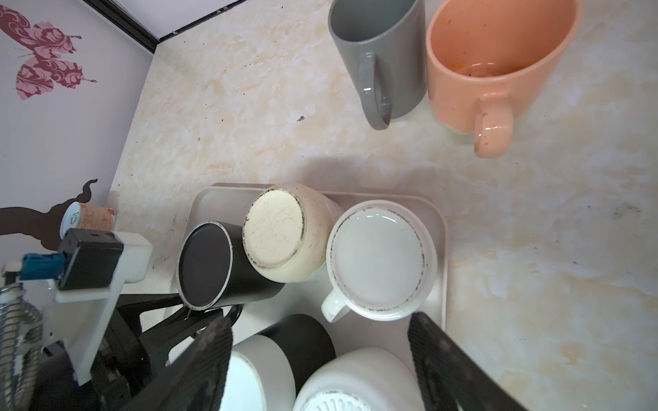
Operator: To bring the white mug @ 291,219 toward the orange mug @ 497,43, should the gripper drag it leftward in the image?
Robot: No.
Operator: When the orange mug @ 497,43 and the white mug @ 291,219 are slid together sideways, which edge of the orange mug @ 497,43 makes contact, right or left?
Robot: Left.
Operator: Reading the picture as a north-up map, is the white mug @ 291,219 further south than the orange mug @ 497,43?
Robot: Yes.
